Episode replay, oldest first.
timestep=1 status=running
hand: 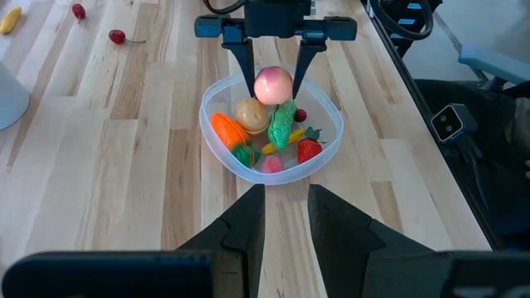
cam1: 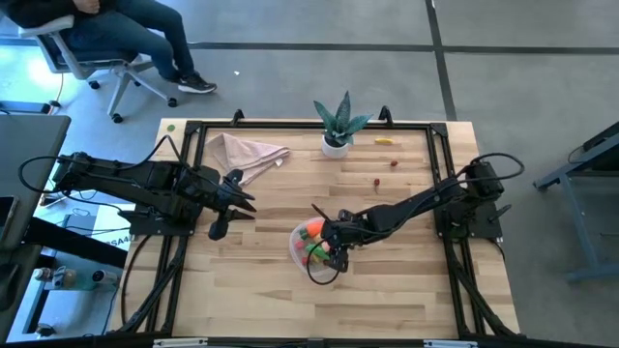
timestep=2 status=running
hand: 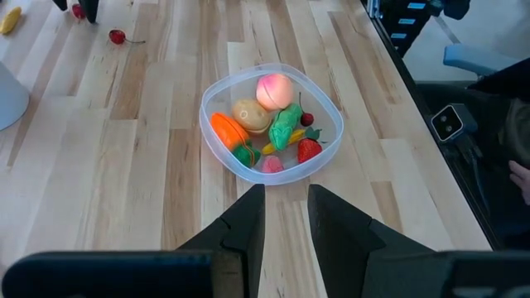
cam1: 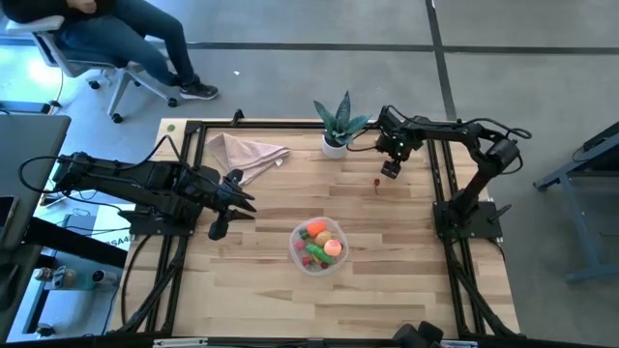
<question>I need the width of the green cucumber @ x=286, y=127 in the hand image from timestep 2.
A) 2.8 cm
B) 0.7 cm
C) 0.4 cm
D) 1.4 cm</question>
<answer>A)</answer>
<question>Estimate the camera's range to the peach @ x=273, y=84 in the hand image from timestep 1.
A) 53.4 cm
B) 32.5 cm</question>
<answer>B)</answer>
